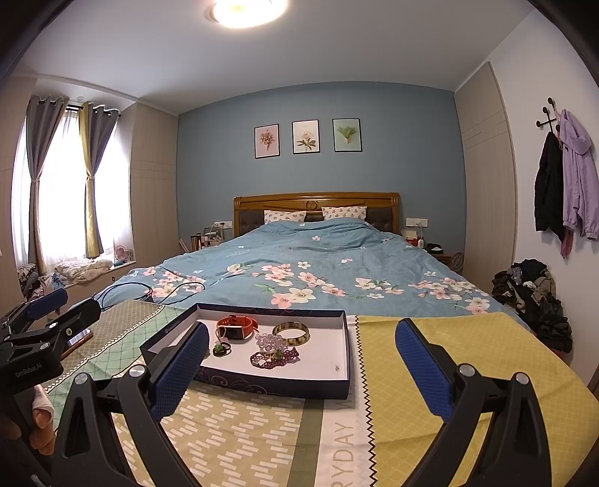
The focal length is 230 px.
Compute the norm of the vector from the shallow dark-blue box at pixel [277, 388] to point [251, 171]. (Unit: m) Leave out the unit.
2.61

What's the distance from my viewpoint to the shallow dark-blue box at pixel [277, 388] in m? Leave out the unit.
0.24

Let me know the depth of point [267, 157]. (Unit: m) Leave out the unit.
2.43

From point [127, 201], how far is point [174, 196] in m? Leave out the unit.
0.81

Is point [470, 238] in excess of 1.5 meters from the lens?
Yes.

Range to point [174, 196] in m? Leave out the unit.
2.72

